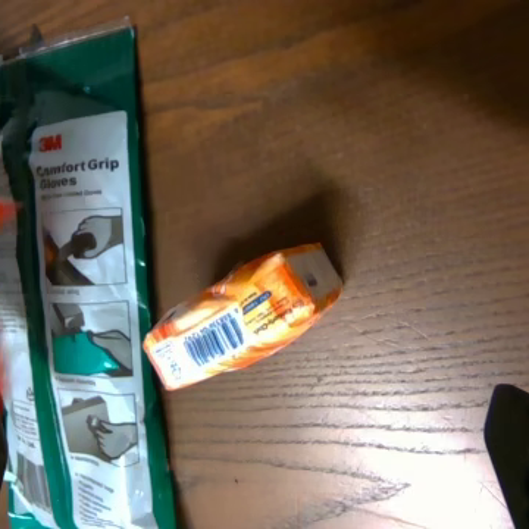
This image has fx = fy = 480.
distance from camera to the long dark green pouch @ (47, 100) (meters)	0.253
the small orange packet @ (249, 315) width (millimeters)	33
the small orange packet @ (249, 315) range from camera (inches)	6.8
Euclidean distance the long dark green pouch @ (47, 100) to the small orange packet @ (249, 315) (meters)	0.169
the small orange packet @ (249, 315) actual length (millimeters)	83
